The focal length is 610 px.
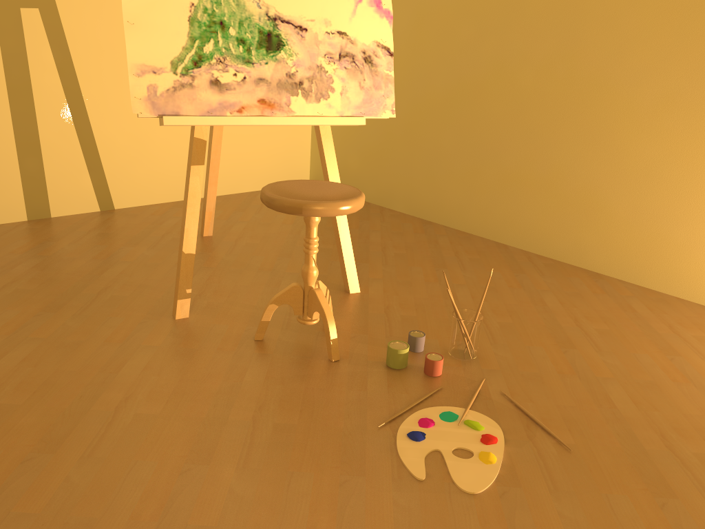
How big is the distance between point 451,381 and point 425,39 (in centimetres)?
237

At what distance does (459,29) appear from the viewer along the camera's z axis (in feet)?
11.3

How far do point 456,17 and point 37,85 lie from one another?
2289 mm

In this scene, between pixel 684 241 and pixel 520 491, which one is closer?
pixel 520 491

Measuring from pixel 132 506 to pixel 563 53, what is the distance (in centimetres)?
276

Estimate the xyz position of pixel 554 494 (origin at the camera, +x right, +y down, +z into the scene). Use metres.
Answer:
(0.50, 0.57, 1.50)

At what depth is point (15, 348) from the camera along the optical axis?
2013 mm

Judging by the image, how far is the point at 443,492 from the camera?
1.48 metres

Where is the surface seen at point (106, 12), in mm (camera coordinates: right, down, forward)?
(-1338, -1372, 3319)

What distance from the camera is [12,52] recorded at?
10.1 ft

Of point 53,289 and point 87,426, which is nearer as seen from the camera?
point 87,426

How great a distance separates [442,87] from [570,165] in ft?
3.05

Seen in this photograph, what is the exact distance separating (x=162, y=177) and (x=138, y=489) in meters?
2.71

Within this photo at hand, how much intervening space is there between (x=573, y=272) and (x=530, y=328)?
32.5 inches

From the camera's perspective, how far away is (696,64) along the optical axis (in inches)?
103

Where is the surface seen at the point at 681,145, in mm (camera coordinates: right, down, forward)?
(1464, -528, 2712)

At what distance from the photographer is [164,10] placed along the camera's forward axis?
208cm

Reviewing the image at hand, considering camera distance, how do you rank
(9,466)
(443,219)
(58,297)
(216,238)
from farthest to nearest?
(443,219)
(216,238)
(58,297)
(9,466)

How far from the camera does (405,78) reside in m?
3.79

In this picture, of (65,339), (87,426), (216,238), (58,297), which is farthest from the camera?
(216,238)

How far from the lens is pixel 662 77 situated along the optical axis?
272cm

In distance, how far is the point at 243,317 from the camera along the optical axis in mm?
2350

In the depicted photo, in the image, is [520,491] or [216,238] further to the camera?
[216,238]
